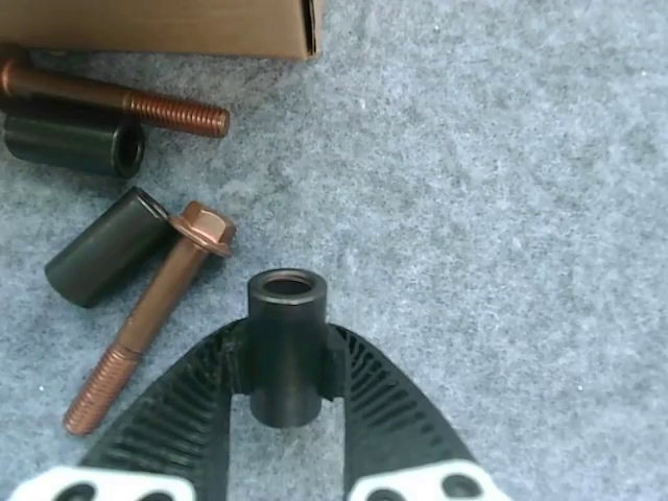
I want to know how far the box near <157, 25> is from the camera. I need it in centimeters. I'd estimate 13.0 cm.
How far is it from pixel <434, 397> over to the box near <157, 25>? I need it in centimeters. Around 13.1 cm, point to point.
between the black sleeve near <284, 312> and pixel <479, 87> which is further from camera Pixel <479, 87>.
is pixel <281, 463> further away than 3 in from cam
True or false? true
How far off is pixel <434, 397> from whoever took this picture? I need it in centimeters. 13.8 cm.
